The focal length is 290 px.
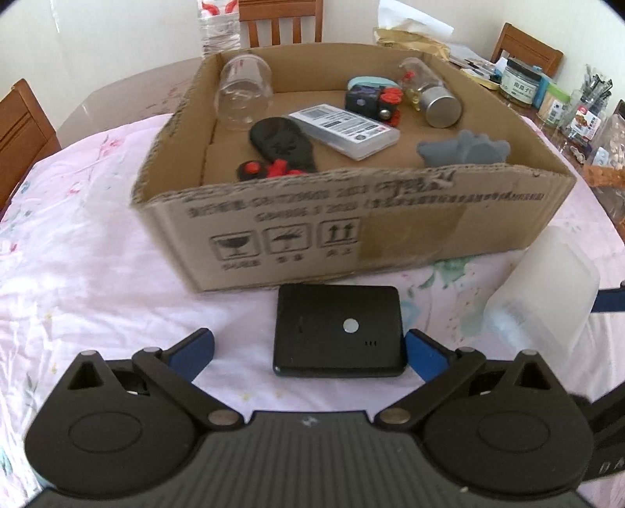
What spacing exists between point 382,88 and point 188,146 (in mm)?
192

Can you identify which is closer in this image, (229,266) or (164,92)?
(229,266)

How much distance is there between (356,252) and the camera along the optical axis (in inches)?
5.83

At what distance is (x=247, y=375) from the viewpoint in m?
0.14

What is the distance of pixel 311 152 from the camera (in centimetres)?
19.3

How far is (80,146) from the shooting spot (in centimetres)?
26.8

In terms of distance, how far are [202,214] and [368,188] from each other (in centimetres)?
6.6

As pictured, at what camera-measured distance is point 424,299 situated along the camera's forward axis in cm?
16.4

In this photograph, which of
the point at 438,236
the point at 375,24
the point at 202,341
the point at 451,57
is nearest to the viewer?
the point at 202,341

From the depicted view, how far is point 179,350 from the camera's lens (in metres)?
0.10

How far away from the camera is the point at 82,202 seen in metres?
0.21

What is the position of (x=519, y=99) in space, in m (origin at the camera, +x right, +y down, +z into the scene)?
(0.379, -0.291, 0.357)

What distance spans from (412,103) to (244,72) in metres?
0.17

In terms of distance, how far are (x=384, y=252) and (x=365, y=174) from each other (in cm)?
5.7

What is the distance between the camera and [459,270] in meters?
0.17

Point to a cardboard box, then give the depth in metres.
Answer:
[352, 235], 0.135 metres

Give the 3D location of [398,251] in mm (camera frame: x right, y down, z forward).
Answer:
(49, -6, 154)

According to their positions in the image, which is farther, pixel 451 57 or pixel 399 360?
pixel 451 57
